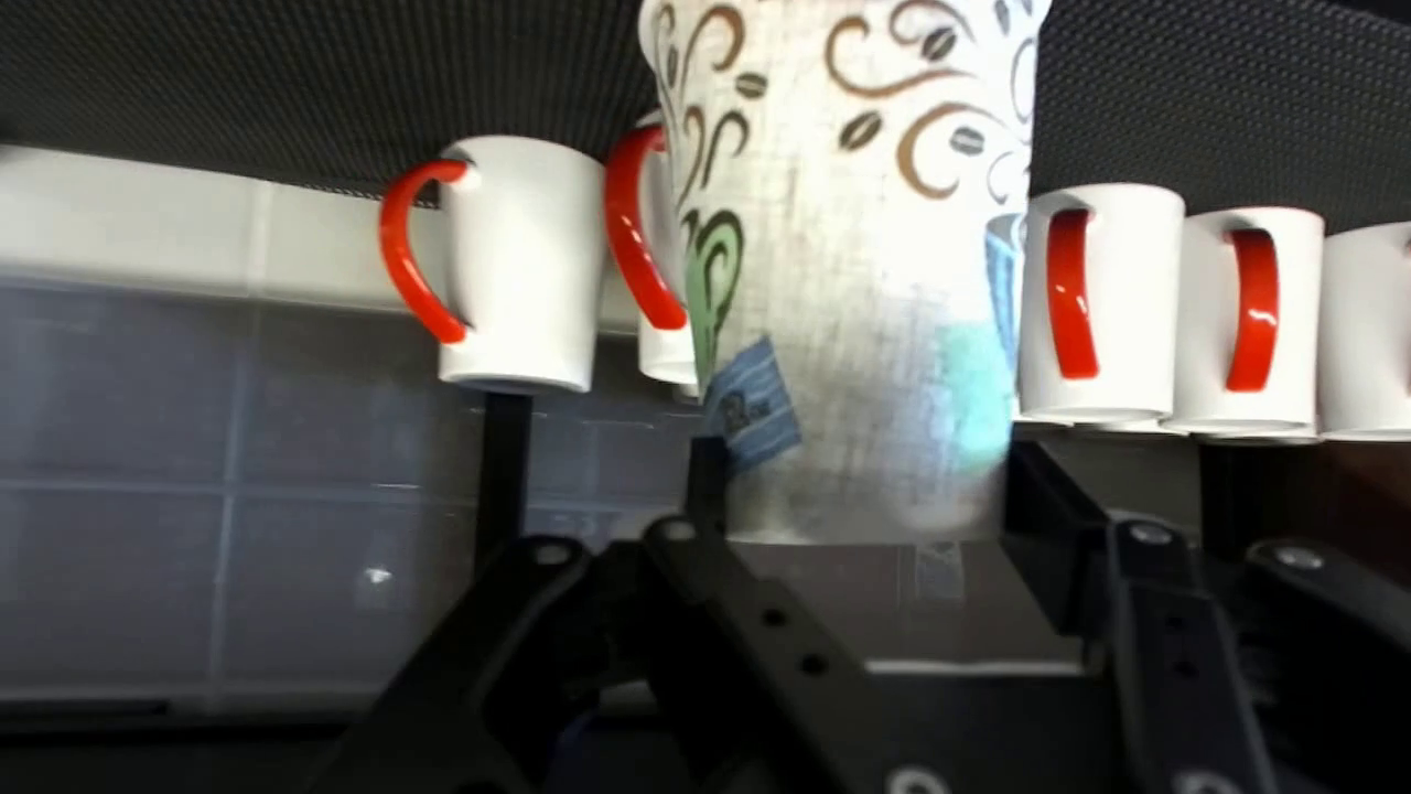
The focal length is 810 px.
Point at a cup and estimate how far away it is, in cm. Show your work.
Location: (871, 287)
Opposite edges: (687, 271), (1019, 271)
Size in the image = 1019 − 687 = 332 px
Physical size ≈ 6.3 cm
Distance from the camera = focal length × physical size ÷ size in the image = 810 × 6.3 ÷ 332 = 15.4 cm
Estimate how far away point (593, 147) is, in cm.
37.9
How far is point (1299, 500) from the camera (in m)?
0.565
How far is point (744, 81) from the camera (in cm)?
14.7
